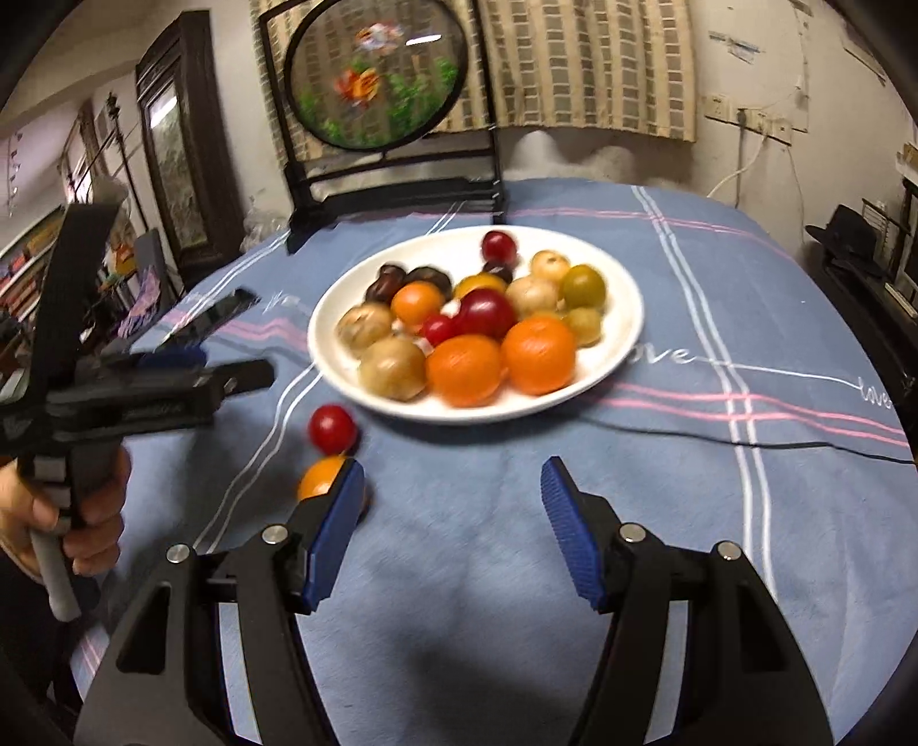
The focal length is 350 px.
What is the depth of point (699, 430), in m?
0.170
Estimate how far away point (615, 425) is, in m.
0.187
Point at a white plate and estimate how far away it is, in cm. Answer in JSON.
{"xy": [454, 252], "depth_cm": 35.0}
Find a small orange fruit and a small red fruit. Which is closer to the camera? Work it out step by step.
Small orange fruit: at (416, 301), depth ~ 25.4 cm
Small red fruit: at (333, 431), depth ~ 19.3 cm
Compare the depths: 19.3 < 25.4
Answer: small red fruit
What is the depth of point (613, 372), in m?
0.216
